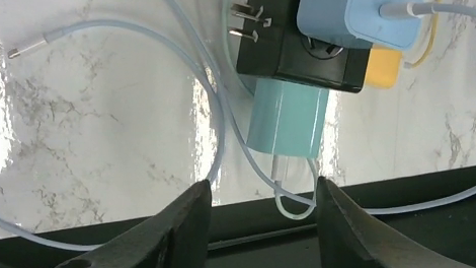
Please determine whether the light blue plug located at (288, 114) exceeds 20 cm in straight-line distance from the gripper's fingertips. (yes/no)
No.

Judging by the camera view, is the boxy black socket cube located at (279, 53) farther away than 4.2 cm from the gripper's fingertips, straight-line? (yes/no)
Yes.

